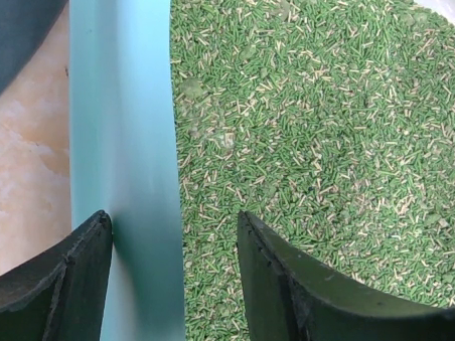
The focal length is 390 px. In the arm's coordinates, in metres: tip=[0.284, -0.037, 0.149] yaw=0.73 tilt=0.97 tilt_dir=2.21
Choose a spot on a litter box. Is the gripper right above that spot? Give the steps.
Litter box: at (122, 141)
Where the gripper would land: (175, 222)
Offset right in the image ≈ -0.019 m
Offset up in the image ≈ 0.027 m
Image right, in the arm's axes = (cos(yaw), sin(yaw)) = (cos(0.73), sin(0.73)) = (0.745, 0.667)
Image up, in the arm's axes = (-sin(yaw), cos(yaw)) = (-0.667, 0.745)
Move = offset right × image right + offset up × image up = -0.019 × (0.745, 0.667) + 0.027 × (-0.667, 0.745) = (-0.032, 0.007) m
Target = tip + move = (0.284, -0.037) + (-0.032, 0.007) = (0.252, -0.030) m
Length of the move = √((-0.032)² + 0.007²) = 0.033 m
Lined up (within 0.02 m)? 0.033 ≥ 0.02, so no
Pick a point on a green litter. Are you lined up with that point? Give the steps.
Green litter: at (330, 95)
Where the gripper would land: (175, 222)
Offset right in the image ≈ 0.131 m
Offset up in the image ≈ 0.088 m
Image right, in the arm's axes = (cos(yaw), sin(yaw)) = (cos(0.73), sin(0.73)) = (0.745, 0.667)
Image up, in the arm's axes = (-sin(yaw), cos(yaw)) = (-0.667, 0.745)
Move = offset right × image right + offset up × image up = 0.131 × (0.745, 0.667) + 0.088 × (-0.667, 0.745) = (0.039, 0.153) m
Target = tip + move = (0.284, -0.037) + (0.039, 0.153) = (0.323, 0.116) m
Length of the move = √(0.039² + 0.153²) = 0.158 m
Lined up (within 0.02 m)? 0.158 ≥ 0.02, so no
